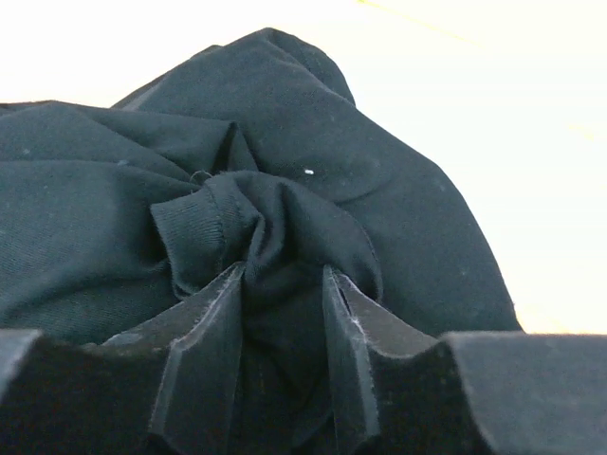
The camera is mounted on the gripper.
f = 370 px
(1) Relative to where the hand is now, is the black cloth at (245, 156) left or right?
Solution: left
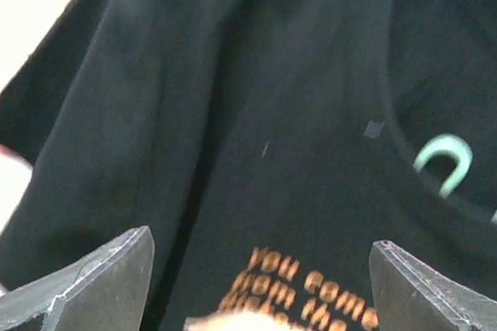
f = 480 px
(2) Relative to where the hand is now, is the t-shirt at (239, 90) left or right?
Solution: left
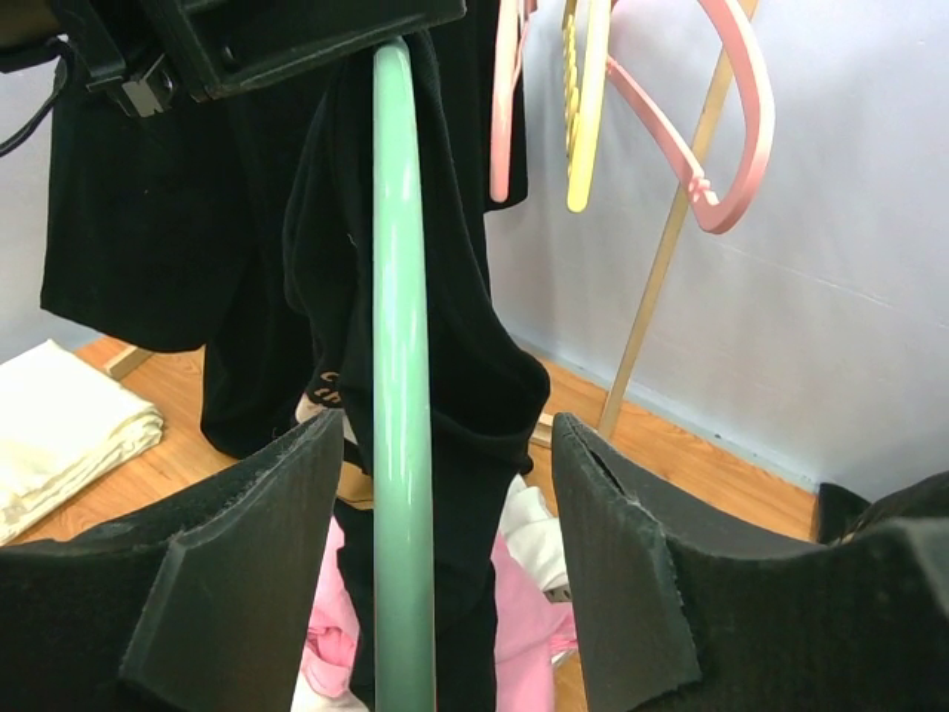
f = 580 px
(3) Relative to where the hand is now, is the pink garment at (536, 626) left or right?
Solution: right
